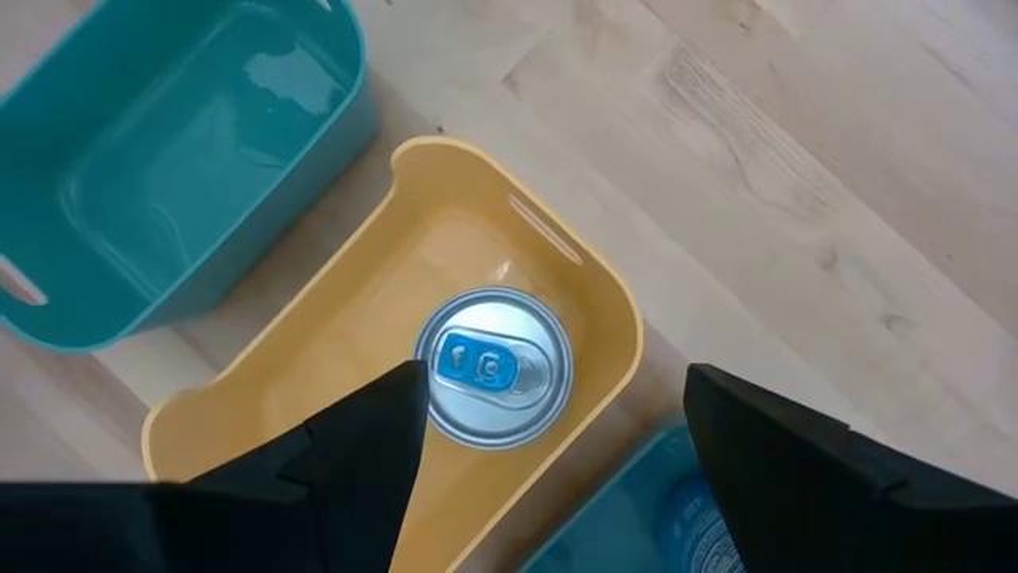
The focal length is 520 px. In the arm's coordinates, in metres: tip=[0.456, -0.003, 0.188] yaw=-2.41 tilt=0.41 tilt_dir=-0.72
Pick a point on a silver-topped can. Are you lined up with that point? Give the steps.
Silver-topped can: at (493, 343)
Going straight down, the gripper lands at: (551, 355)
Error right in the image ≈ -0.019 m
Error up in the image ≈ 0.004 m
Image right, in the arm's axes = (cos(yaw), sin(yaw)) = (cos(-2.41), sin(-2.41)) = (-0.744, -0.668)
Image up, in the arm's axes = (-sin(yaw), cos(yaw)) = (0.668, -0.744)
Move = error right × image right + error up × image up = -0.019 × (-0.744, -0.668) + 0.004 × (0.668, -0.744) = (0.017, 0.010) m
New position = tip + move = (0.456, -0.003) + (0.017, 0.010) = (0.473, 0.007) m
Length of the move = √(0.017² + 0.010²) = 0.01972 m
Lined up (within 0.02 m)? 0.01972 < 0.02, so yes
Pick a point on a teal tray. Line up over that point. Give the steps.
Teal tray: at (188, 118)
Going straight down, the gripper lands at: (551, 355)
Error right in the image ≈ -0.210 m
Error up in the image ≈ 0.128 m
Image right, in the arm's axes = (cos(yaw), sin(yaw)) = (cos(-2.41), sin(-2.41)) = (-0.744, -0.668)
Image up, in the arm's axes = (-sin(yaw), cos(yaw)) = (0.668, -0.744)
Move = error right × image right + error up × image up = -0.210 × (-0.744, -0.668) + 0.128 × (0.668, -0.744) = (0.242, 0.045) m
New position = tip + move = (0.456, -0.003) + (0.242, 0.045) = (0.698, 0.042) m
Length of the move = √(0.242² + 0.045²) = 0.246 m
Already lined up (within 0.02 m)? 0.246 ≥ 0.02, so no
